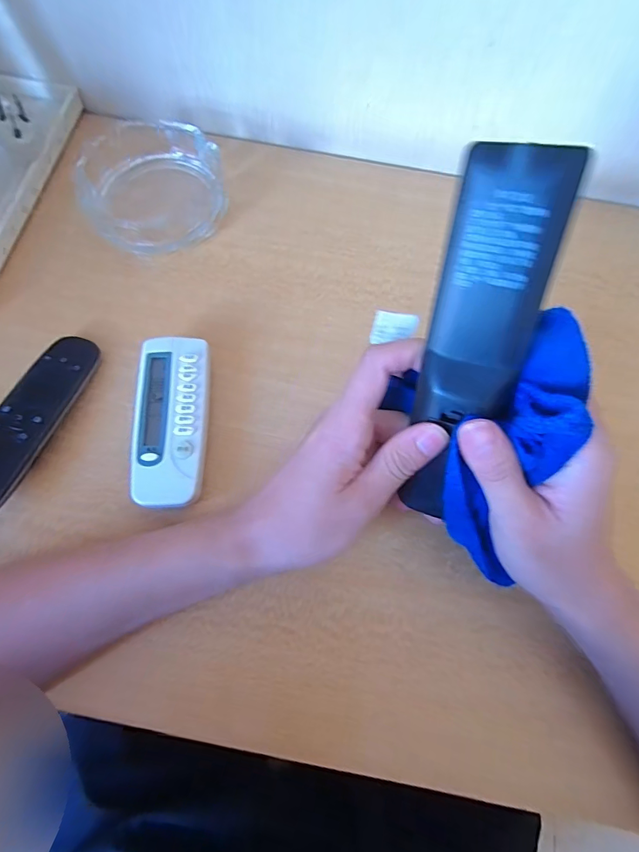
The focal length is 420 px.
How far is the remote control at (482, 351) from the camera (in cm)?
19.7
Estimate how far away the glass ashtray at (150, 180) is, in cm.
34.3
